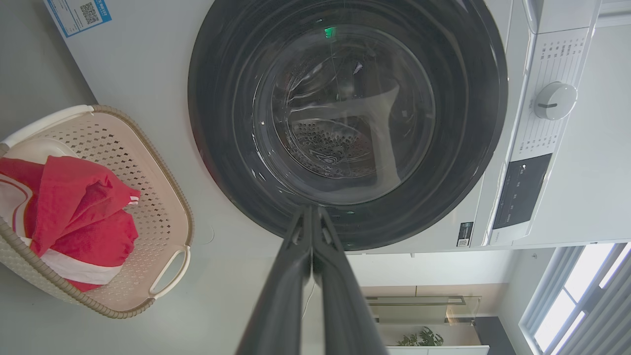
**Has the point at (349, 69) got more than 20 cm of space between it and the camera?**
yes

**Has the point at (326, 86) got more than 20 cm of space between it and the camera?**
yes

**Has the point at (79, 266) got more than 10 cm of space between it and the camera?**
yes

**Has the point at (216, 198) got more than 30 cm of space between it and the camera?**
yes

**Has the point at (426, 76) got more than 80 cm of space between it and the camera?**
no

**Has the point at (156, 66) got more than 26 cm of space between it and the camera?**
yes

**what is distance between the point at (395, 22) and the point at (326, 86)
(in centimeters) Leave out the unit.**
13.5

